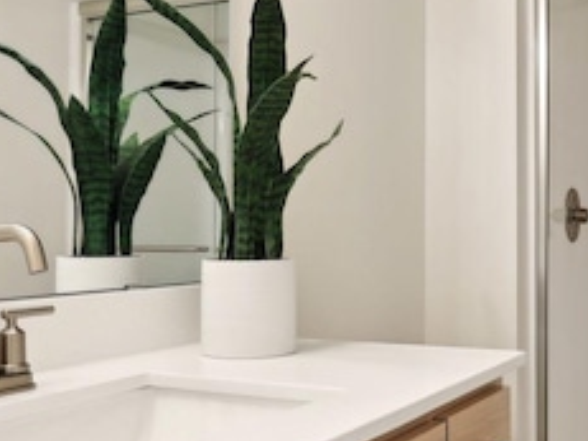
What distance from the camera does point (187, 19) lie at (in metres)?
1.52

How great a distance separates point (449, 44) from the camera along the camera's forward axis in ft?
7.86

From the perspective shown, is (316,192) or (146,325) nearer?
(146,325)

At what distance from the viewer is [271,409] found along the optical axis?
3.76 feet

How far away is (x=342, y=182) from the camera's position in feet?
6.58

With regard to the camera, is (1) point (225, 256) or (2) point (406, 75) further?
(2) point (406, 75)

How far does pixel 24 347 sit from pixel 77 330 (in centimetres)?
21

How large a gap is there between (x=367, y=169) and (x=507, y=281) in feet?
1.72

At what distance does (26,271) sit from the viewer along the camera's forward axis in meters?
1.29

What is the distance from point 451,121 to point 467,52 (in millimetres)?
195

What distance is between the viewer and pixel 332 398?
1.07m

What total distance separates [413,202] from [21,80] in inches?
50.4

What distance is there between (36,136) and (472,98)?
1.37 metres

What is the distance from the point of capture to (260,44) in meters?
1.52

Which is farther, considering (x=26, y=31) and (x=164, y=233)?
(x=164, y=233)

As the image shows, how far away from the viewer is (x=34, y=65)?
1.30m

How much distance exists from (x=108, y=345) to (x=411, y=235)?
1117 mm

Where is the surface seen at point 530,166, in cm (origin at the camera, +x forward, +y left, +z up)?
(234, -67, 15)

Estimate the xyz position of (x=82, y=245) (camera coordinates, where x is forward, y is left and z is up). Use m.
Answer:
(1.38, 0.32, -0.04)

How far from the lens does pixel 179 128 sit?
151cm

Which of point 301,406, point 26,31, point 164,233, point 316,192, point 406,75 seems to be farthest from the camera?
point 406,75

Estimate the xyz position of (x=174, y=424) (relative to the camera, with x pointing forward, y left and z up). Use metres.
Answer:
(1.22, 0.16, -0.29)

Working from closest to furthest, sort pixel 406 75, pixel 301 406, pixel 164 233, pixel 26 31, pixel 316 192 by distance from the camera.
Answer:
pixel 301 406 → pixel 26 31 → pixel 164 233 → pixel 316 192 → pixel 406 75
